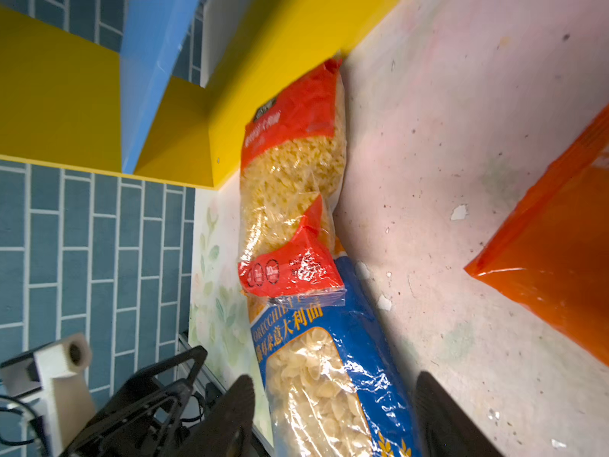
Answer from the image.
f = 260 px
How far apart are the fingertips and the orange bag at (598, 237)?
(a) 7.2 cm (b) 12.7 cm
b

